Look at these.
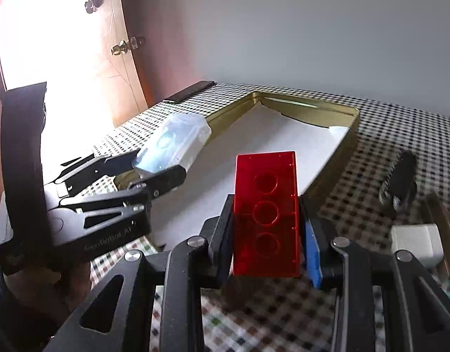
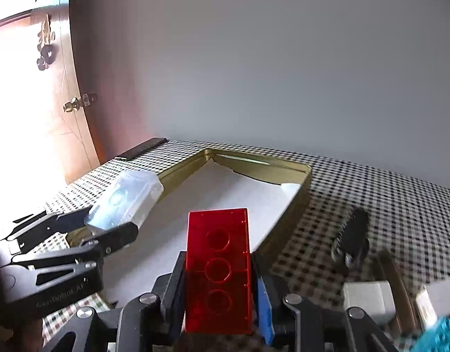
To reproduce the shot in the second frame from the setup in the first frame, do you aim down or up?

up

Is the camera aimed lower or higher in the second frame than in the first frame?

higher

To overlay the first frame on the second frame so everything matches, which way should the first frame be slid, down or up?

down

